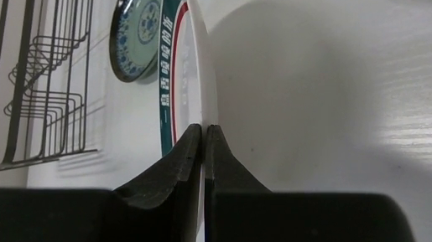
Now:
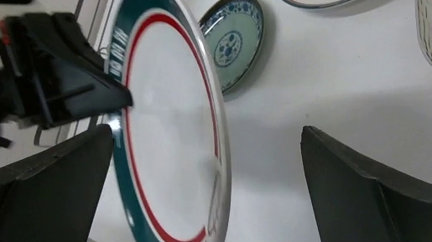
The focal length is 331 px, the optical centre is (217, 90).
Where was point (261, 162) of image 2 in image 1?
hidden
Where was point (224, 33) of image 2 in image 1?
[144, 5]
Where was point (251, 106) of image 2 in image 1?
hidden
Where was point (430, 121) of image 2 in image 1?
[356, 50]
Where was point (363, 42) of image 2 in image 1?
out of view
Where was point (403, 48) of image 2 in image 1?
out of view
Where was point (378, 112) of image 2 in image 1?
[299, 54]
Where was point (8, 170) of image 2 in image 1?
on the gripper
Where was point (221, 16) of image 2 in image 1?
out of view
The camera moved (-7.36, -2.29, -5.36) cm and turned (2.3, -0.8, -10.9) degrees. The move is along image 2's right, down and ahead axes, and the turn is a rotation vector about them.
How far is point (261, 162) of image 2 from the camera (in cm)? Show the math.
In image 1: hidden, so can't triangulate
Depth by eye ≈ 34.7 cm
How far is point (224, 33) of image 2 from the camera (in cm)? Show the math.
In image 1: (144, 5)
Lens distortion: small
Corrected for the turn = (144, 5) rotated by (-2.3, 0.8, 10.9) degrees = (165, 8)
Disparity in x = 165 − 224 = -59 px
Pixels from centre = 165 − 217 = -52 px
Depth = (focal length × move right − pixels from centre × move ahead) / disparity = (331 × (-7.36) − (-52) × (-5.36)) / (-59) = (-2436.16 − 278.72) / (-59) = -2714.88 / (-59) = 46.0 cm
